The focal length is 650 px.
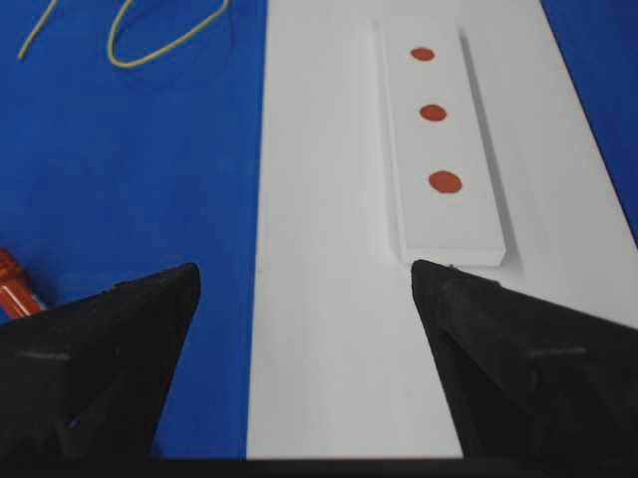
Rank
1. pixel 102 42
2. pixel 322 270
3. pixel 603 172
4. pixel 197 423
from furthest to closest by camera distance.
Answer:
pixel 102 42 → pixel 603 172 → pixel 322 270 → pixel 197 423

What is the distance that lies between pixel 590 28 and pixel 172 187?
1.141 ft

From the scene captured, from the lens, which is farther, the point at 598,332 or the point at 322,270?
the point at 322,270

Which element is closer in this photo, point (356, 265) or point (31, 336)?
point (31, 336)

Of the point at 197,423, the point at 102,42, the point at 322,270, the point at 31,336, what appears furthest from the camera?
the point at 102,42

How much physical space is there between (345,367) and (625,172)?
0.756ft

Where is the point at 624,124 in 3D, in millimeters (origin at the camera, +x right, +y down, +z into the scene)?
(210, -84, 439)

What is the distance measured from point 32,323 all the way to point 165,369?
4.2 centimetres

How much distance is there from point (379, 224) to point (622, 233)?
0.469ft

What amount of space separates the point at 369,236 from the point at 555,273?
106mm

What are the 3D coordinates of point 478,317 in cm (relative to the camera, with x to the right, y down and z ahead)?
(2.8, 1.2, 11.0)

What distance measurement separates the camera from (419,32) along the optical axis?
467 mm

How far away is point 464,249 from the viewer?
0.356 metres

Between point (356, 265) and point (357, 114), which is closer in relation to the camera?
point (356, 265)

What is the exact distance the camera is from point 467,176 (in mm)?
389

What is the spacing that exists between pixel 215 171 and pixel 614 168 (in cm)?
25.4

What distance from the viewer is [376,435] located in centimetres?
30.3

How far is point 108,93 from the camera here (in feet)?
1.454

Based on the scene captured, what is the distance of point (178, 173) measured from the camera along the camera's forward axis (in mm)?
400

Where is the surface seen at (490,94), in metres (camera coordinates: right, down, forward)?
(0.123, -0.108, 0.452)

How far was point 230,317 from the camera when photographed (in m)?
0.340

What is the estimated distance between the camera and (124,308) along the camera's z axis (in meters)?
0.110

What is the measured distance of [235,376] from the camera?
0.320 meters
